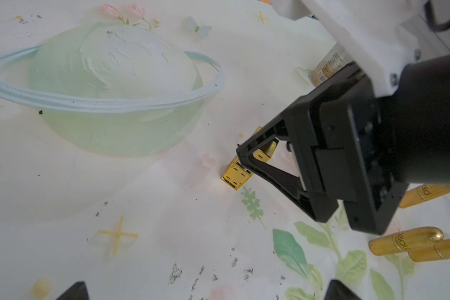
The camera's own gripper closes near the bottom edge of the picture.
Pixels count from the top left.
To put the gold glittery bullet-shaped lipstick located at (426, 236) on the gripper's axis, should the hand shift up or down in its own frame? down
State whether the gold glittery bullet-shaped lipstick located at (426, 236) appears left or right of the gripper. right
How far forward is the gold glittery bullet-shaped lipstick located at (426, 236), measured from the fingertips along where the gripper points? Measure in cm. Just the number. 11.9
